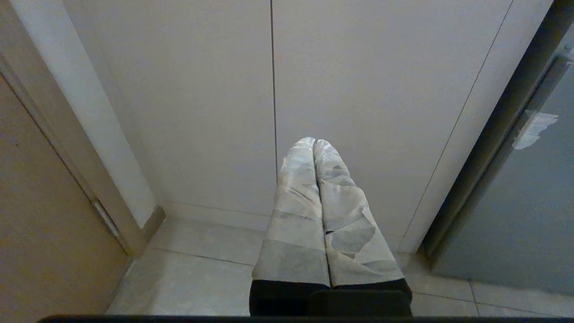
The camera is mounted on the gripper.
<question>Report the point-to-point distance between the surface at (98, 106) and the surface at (36, 265). Answer in mm. Tell me briefly.</question>
<answer>Close to 514 mm.</answer>
<question>Find the depth of the surface at (36, 265). Answer in mm. Tell me briefly.</question>
<answer>827 mm or so.</answer>
<question>What depth would a depth sensor at the camera report for the surface at (532, 156)? Answer in mm. Tell me briefly.</question>
<answer>The surface at (532, 156) sits about 784 mm away.</answer>
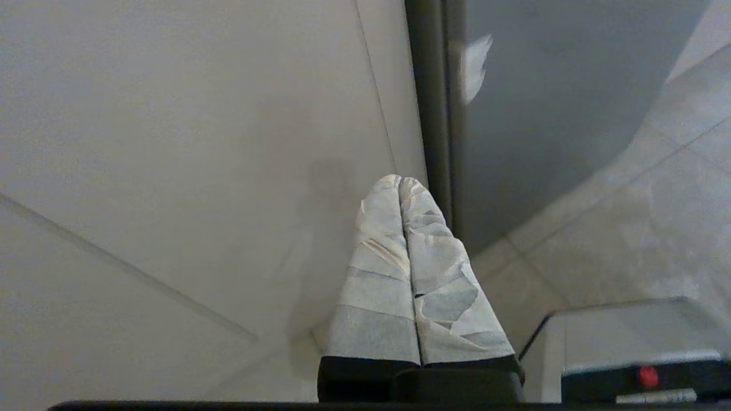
<question>Report the point-to-point distance between the surface at (539, 300) and the surface at (232, 83). Answer in mm. Tell me briefly.</question>
<answer>Close to 1030 mm.</answer>
<question>Find the depth of the surface at (232, 83). Answer in mm. Tell me briefly.</question>
<answer>545 mm or so.</answer>
<question>What depth would a depth sensor at the camera report for the surface at (539, 300)? Answer in mm. Tell me briefly.</question>
<answer>The surface at (539, 300) sits about 1120 mm away.</answer>
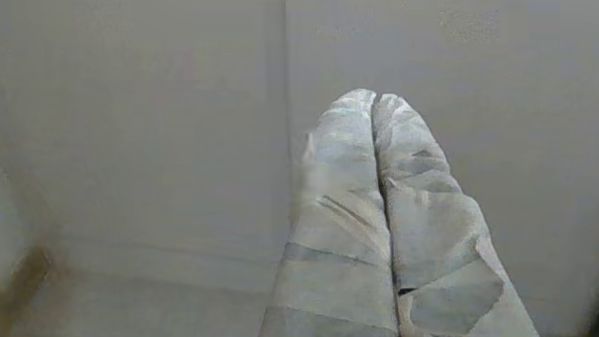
<question>Report the point-to-point distance between the surface at (422, 29) and the surface at (166, 305). Answer in mm. Tell me briefly.</question>
<answer>Close to 811 mm.</answer>
<question>Find the depth of the surface at (212, 120). Answer in mm. Tell me briefly.</question>
<answer>1045 mm or so.</answer>
<question>What depth would a depth sensor at the camera report for the surface at (113, 89)? Answer in mm. Tell me briefly.</question>
<answer>The surface at (113, 89) sits about 1038 mm away.</answer>
